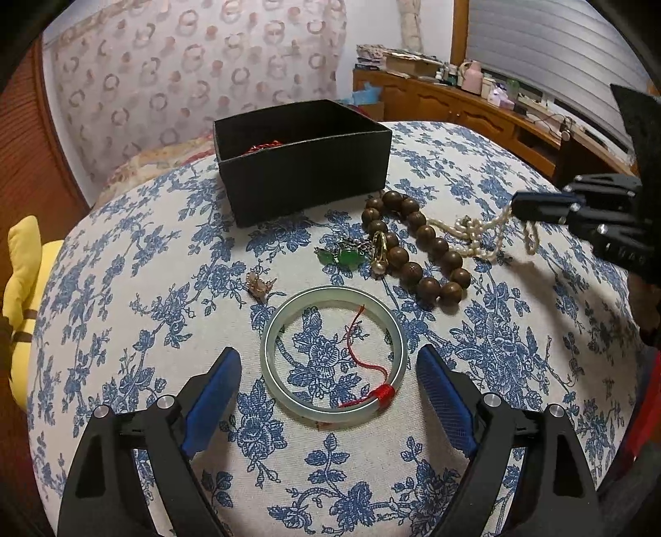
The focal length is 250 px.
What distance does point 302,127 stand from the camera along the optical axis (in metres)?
0.24

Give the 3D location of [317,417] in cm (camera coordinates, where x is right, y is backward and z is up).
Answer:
(-0.5, -9.9, -5.9)

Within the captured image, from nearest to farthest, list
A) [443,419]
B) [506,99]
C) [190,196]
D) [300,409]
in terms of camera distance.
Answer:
1. [443,419]
2. [300,409]
3. [190,196]
4. [506,99]

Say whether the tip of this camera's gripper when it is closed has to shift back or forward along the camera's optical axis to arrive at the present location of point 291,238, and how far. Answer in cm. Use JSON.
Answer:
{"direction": "forward", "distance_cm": 4.2}

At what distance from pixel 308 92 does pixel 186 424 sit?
2268mm

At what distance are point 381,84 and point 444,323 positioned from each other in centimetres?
205.9

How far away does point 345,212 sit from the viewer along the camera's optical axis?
7.45 inches

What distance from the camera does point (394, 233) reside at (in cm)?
17.5

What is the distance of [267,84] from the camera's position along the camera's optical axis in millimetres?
1490

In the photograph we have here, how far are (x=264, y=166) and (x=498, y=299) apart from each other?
174 millimetres

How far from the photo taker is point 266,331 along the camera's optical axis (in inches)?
4.79

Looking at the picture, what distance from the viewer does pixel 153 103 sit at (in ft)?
3.81

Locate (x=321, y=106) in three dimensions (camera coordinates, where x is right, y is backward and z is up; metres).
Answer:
(-0.009, -0.234, 0.193)

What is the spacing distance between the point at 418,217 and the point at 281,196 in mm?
98

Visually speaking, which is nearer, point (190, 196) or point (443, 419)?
point (443, 419)

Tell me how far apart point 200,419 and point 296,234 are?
0.442ft

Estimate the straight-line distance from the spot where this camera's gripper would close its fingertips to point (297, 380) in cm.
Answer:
2.6

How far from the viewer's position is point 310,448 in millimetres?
94

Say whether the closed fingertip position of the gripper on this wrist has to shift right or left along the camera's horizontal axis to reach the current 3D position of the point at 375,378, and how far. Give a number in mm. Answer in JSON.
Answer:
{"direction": "right", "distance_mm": 22}

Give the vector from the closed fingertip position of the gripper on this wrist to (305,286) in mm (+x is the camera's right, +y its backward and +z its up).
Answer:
(-14, -17, 32)

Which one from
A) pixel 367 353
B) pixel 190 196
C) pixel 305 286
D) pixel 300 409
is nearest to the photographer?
pixel 300 409

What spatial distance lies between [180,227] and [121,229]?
0.09 metres

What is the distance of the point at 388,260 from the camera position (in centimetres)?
15.0

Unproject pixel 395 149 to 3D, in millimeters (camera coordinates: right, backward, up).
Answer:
(77, -267, 157)

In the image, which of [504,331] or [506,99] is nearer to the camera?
[504,331]

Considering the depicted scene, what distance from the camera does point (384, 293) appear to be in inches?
5.65

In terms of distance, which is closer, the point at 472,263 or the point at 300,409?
the point at 300,409
